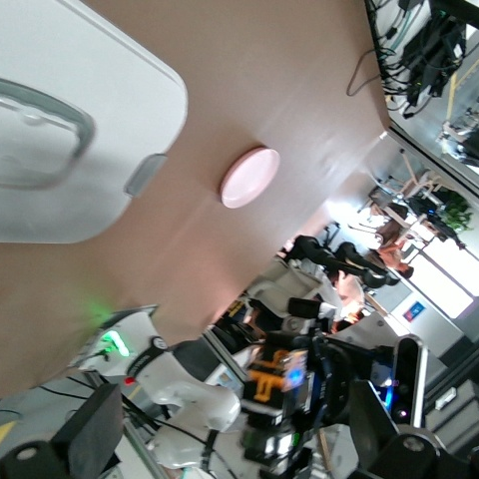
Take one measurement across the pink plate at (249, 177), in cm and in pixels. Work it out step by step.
Actual size ≈ 18.0 cm
Edges: (222, 202), (274, 151)
Size in the image = √((274 - 222)² + (202 - 151)²) = 73 px
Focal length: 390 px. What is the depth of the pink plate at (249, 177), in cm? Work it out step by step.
Distance = focal length · actual size / size in the image = 390 · 18.0 / 73 = 96.2 cm
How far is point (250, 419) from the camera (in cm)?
26.4
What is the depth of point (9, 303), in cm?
69.3
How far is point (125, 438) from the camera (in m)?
1.797
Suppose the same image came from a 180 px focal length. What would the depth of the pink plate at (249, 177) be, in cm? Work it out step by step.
Distance = focal length · actual size / size in the image = 180 · 18.0 / 73 = 44.4 cm
